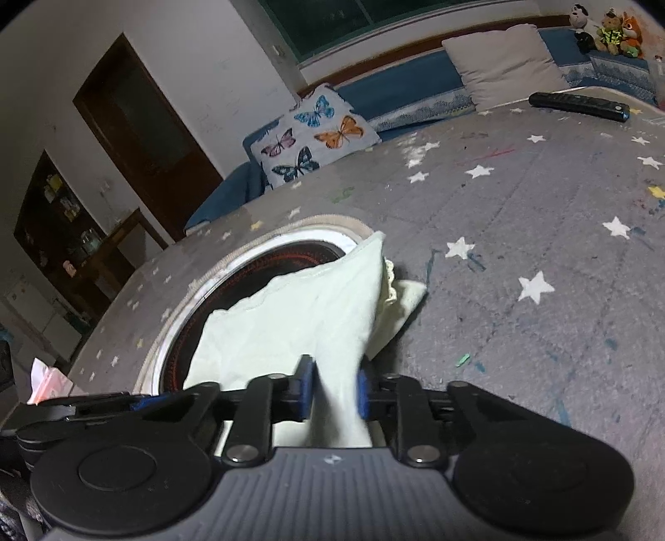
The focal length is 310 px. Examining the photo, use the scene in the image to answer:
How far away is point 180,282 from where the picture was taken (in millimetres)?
455

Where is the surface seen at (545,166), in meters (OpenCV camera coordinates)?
(0.200, -0.114, 0.222)

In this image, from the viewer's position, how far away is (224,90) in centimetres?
163.3

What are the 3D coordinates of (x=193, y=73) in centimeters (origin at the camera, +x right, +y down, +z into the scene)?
(-92.8, -142.4, 153.7)

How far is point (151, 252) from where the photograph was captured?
2681mm

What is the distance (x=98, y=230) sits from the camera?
2545 millimetres

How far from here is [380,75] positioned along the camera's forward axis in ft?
4.536

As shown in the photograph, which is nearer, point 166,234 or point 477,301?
point 477,301

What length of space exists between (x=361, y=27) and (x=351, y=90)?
38.72 inches

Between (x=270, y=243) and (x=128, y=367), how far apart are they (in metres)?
0.260

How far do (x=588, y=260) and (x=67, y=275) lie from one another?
320.5 cm

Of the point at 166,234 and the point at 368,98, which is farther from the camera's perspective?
the point at 166,234

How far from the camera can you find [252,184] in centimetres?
173.2

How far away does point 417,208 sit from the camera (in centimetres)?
27.1

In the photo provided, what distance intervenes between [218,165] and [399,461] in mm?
2334

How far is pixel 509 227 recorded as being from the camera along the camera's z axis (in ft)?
0.641

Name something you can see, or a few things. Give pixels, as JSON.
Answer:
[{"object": "black remote", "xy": [579, 106]}]

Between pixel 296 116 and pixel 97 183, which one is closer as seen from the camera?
pixel 296 116
